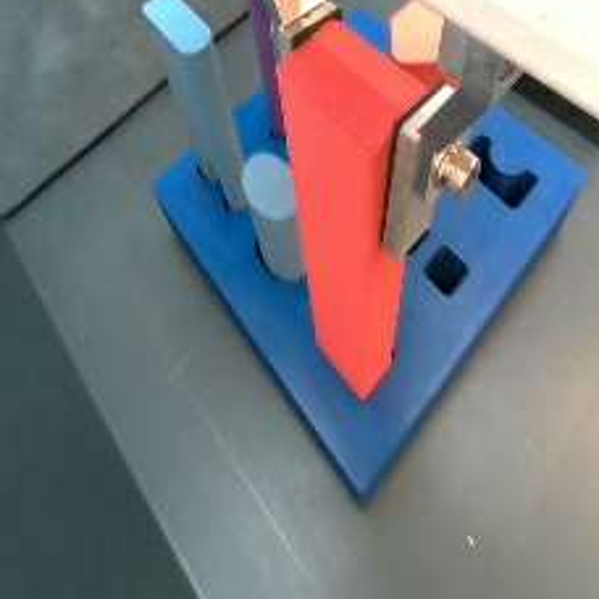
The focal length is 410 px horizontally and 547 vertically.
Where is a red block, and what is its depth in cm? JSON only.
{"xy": [342, 101], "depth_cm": 12.0}
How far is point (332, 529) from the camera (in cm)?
25.5
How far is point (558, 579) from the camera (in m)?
0.24
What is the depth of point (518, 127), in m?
0.31
